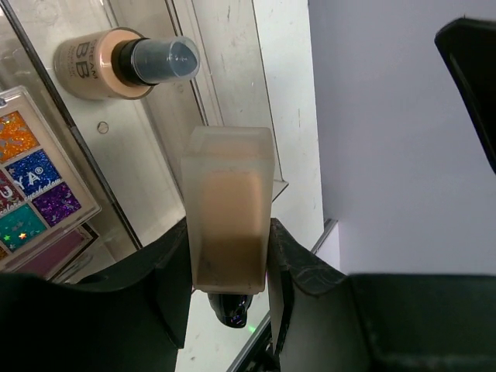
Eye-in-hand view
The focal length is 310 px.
How far forward until the jaws are level with the multicolour palette?

about 0.3 inches

Looking at the image, does the multicolour palette sit to the right of the end effector?

no

from the fingertips, is the square tan bottle seen at (x=226, y=162) under 3 inches away

yes

